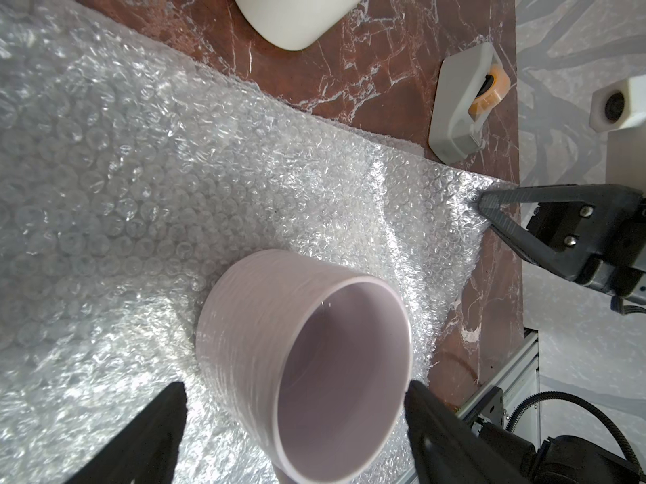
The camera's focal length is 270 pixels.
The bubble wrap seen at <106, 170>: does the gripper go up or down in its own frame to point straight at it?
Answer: up
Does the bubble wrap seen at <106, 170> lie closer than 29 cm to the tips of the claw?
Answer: yes
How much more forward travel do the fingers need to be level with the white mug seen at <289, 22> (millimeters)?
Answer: 154 mm
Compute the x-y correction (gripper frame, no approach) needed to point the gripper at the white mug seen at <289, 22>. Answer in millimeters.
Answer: left: 3 mm and up: 127 mm
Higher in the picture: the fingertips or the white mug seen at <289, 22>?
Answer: the white mug seen at <289, 22>
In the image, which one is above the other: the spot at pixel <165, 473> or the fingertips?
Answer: the fingertips
